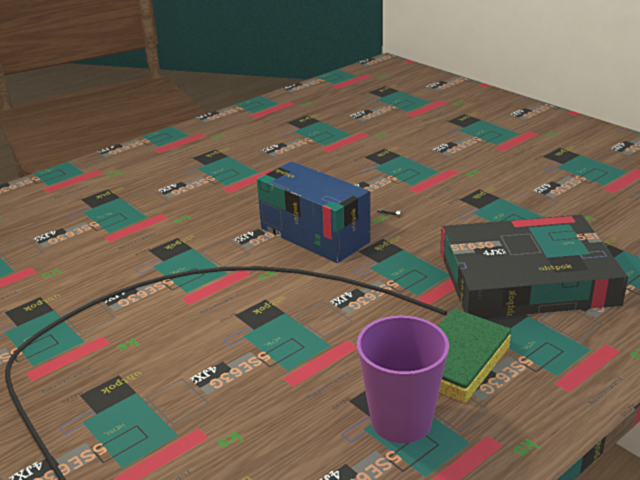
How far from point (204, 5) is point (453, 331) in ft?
9.062

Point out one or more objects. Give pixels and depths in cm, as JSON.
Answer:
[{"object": "box", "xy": [531, 266], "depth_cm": 89.7}]

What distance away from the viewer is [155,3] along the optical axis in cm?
336.4

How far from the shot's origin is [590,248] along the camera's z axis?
92.4 cm

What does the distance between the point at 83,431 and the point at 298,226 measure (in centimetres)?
37.5

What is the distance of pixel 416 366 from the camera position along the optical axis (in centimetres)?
75.6

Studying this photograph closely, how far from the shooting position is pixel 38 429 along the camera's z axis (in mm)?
768

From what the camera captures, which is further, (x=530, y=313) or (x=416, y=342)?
(x=530, y=313)

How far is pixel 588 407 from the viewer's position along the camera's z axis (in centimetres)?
76.3

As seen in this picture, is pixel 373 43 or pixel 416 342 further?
pixel 373 43

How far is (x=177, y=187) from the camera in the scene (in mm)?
1181

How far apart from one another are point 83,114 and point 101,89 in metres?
0.162

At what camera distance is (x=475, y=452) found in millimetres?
721

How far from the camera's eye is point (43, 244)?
1058 millimetres

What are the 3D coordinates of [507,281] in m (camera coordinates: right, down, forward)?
(0.204, 0.045, 0.875)

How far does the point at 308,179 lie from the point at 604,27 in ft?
1.897

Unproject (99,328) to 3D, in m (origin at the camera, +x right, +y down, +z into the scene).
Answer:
(-0.247, 0.099, 0.899)

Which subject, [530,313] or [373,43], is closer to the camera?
[530,313]
